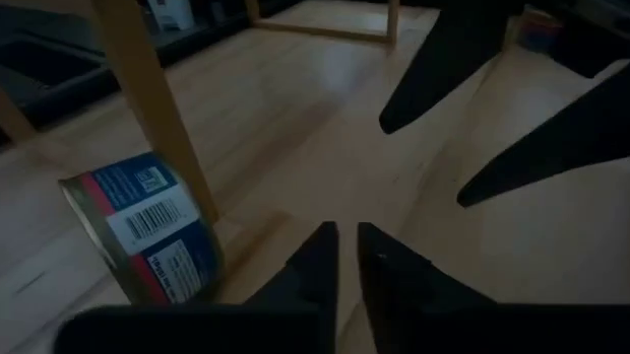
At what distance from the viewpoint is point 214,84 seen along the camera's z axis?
402 mm

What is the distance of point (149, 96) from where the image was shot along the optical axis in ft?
0.539

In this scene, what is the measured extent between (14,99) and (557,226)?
51.0cm

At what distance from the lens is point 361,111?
33.1 cm

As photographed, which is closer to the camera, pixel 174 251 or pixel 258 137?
pixel 174 251

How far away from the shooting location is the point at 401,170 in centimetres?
26.0

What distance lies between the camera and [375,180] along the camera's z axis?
0.254m

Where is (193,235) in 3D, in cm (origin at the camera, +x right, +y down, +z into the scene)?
(-5.6, 2.7, 15.2)

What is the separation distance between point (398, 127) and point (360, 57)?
33.4 centimetres

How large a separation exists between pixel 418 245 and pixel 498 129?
0.514 feet

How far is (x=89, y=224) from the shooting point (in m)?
0.133

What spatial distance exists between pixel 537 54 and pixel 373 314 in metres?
0.451

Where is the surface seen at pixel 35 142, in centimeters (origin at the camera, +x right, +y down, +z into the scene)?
(-28.1, -3.5, 33.2)

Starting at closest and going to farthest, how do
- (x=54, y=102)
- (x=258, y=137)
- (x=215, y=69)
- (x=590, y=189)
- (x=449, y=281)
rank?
(x=449, y=281), (x=590, y=189), (x=258, y=137), (x=54, y=102), (x=215, y=69)

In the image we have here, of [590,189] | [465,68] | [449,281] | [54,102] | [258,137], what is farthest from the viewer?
[54,102]

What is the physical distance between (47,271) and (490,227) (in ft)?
0.949

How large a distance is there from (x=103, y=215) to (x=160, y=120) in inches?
2.32

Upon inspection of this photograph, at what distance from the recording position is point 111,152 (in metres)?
0.309

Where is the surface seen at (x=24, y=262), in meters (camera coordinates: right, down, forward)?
(-0.194, 0.057, 0.220)

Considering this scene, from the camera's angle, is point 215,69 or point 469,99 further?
point 215,69

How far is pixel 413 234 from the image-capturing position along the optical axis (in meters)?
0.212

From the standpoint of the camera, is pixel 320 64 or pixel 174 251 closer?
pixel 174 251

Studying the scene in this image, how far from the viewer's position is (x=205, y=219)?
0.158 meters
